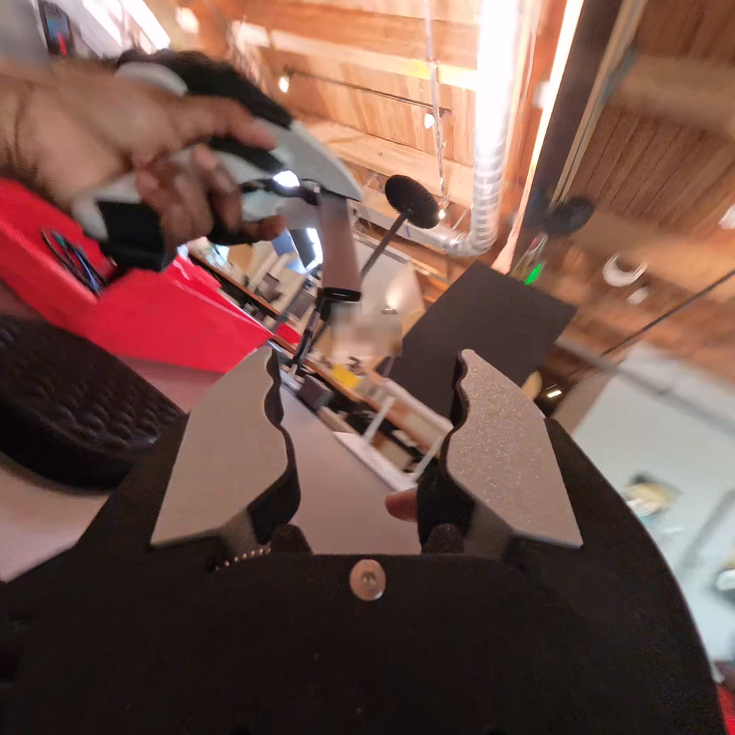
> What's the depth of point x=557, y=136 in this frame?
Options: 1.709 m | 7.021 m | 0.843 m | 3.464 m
1.709 m
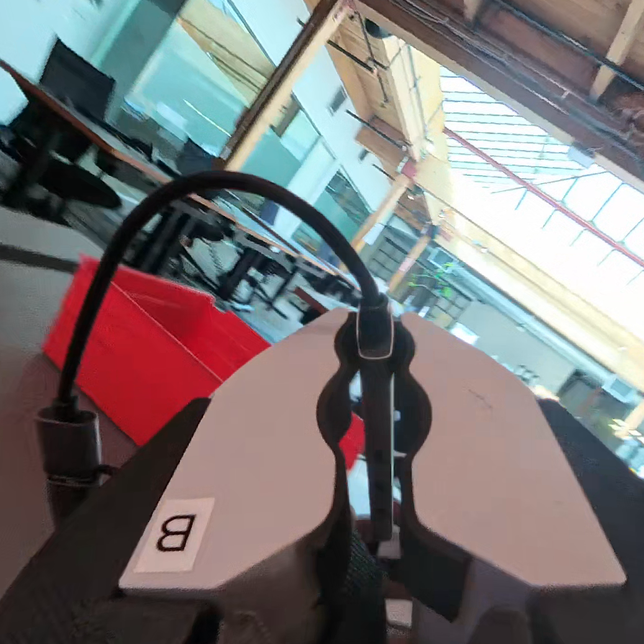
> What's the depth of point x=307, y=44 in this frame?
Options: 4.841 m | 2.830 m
4.841 m
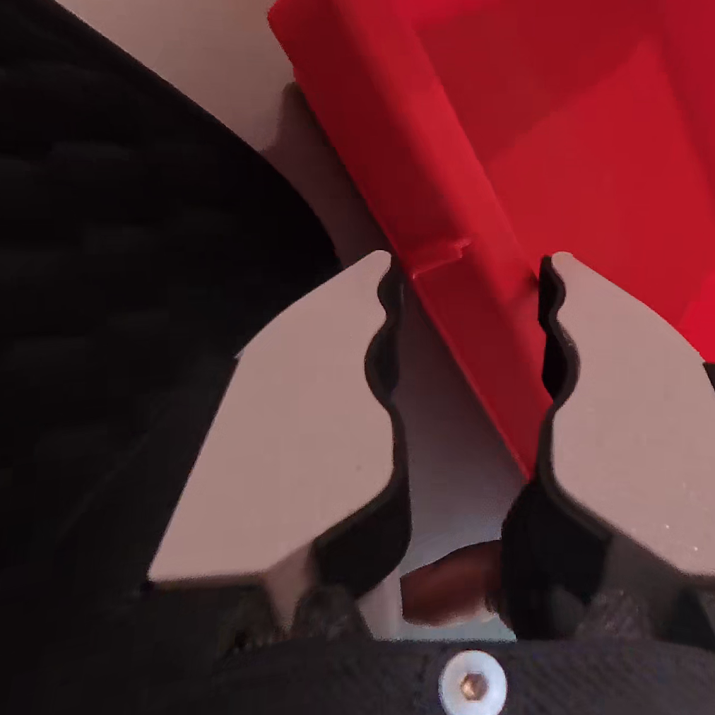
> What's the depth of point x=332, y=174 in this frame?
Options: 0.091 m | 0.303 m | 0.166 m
0.166 m
